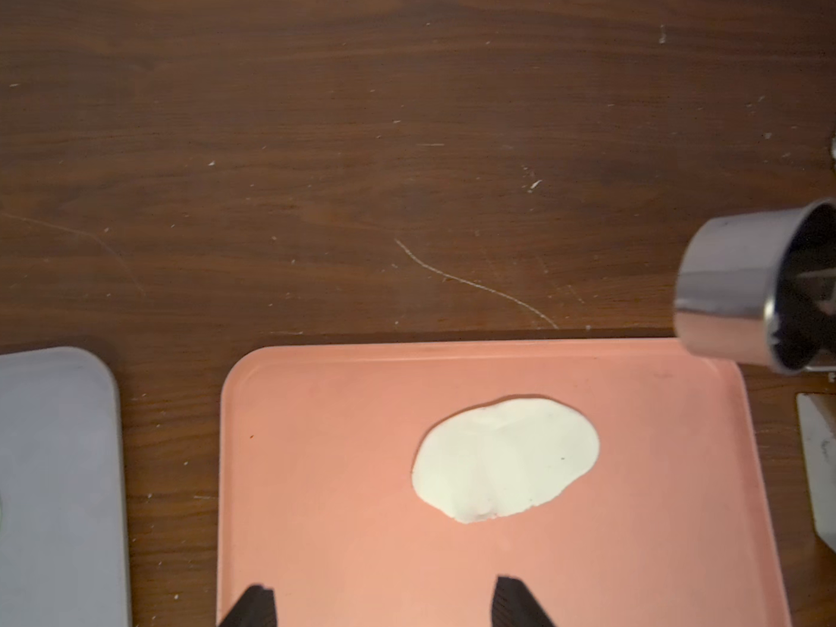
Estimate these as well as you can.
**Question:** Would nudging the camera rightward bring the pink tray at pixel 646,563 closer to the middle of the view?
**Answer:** Yes.

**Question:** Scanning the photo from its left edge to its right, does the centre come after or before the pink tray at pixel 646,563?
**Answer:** Before.

